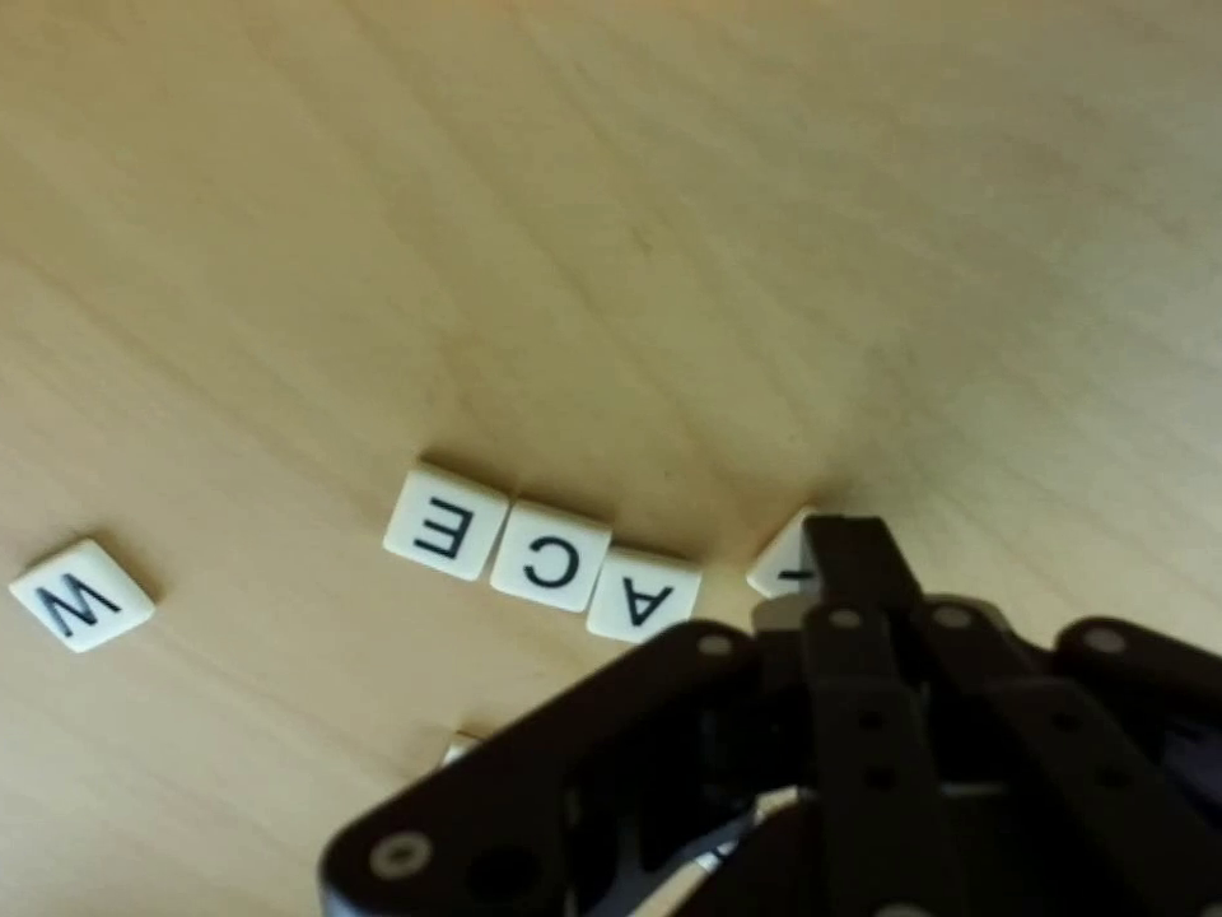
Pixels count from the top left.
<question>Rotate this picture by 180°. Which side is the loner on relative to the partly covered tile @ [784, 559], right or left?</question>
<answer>right</answer>
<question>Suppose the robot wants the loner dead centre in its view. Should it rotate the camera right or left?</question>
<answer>left</answer>
